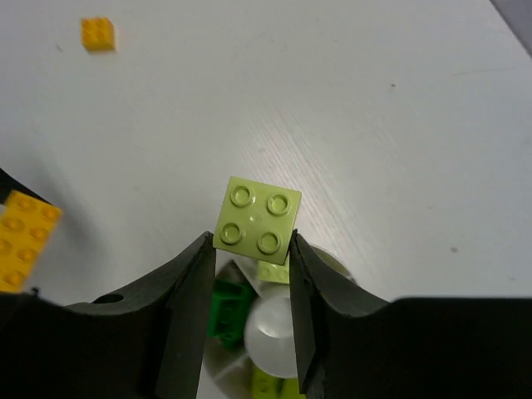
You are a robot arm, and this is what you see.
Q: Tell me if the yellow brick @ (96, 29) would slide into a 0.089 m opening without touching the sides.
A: Yep.
